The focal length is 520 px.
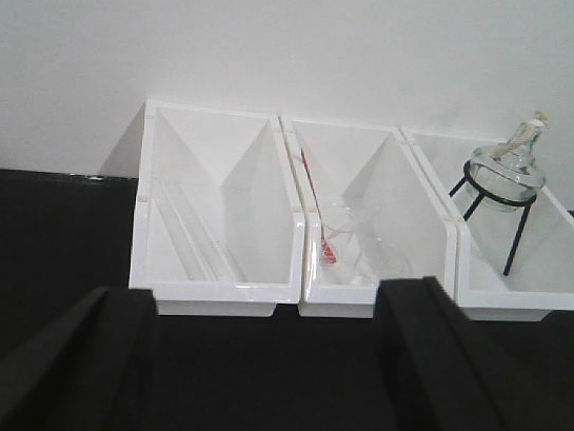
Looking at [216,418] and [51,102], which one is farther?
[51,102]

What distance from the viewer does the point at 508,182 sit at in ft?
1.839

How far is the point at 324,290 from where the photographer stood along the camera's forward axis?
1.622 feet

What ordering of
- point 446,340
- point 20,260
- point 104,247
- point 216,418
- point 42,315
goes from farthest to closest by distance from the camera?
point 104,247, point 20,260, point 42,315, point 216,418, point 446,340

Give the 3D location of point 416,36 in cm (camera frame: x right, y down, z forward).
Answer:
(14.6, -20.2, 58.3)

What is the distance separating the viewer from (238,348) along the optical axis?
503mm

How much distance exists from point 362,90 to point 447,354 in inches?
22.24

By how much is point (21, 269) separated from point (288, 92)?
34.4cm

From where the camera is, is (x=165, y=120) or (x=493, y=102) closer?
(x=165, y=120)

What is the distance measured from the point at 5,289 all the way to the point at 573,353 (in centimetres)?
60.0

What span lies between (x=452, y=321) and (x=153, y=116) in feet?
1.695

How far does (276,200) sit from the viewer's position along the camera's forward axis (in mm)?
542

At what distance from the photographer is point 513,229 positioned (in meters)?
0.642

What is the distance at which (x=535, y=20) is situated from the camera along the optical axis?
23.42 inches

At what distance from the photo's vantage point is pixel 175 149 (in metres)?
0.610

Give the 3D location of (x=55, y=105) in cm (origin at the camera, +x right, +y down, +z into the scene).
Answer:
(-26.0, -12.3, 56.9)

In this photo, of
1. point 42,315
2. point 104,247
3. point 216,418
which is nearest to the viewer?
point 216,418

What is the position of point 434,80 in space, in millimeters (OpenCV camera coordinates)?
(178, -163, 627)

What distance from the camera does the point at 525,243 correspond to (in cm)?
63.5

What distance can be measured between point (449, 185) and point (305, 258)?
0.291 m

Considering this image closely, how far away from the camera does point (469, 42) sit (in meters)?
0.599

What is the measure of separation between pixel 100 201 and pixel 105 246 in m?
0.074
